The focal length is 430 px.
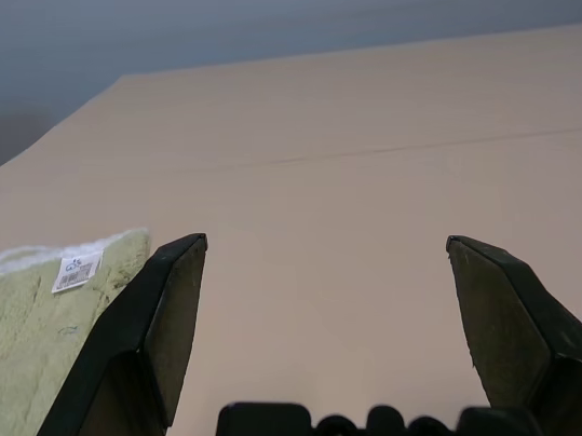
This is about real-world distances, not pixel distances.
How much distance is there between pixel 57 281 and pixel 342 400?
0.165m

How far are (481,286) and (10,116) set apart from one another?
158.7cm

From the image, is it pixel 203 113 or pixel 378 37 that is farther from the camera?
pixel 378 37

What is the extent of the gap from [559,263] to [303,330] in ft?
0.538

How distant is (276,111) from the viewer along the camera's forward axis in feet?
1.969

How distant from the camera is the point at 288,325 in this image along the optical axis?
0.245 m

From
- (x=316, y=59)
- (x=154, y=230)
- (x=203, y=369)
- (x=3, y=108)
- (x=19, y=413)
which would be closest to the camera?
(x=19, y=413)

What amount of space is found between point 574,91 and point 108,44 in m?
1.104

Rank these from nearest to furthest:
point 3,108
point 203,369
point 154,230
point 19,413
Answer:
1. point 19,413
2. point 203,369
3. point 154,230
4. point 3,108

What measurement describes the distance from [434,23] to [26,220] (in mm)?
999

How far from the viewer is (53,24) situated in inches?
45.15

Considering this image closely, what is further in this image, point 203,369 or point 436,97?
point 436,97

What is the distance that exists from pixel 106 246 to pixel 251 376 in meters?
0.120

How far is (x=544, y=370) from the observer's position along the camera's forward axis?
0.241ft

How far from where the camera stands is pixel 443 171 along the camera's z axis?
0.390 metres

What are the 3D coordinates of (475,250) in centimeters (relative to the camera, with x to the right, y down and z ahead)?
(4.4, 0.8, 10.2)

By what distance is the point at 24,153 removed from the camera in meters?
0.566

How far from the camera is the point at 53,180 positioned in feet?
1.551

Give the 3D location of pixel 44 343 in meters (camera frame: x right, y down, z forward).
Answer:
(-0.111, 0.057, 0.194)

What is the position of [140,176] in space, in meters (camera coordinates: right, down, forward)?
(-0.160, -0.044, 0.456)

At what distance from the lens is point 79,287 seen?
0.228 meters

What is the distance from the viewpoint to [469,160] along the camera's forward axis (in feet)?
1.325

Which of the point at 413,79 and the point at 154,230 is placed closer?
the point at 154,230
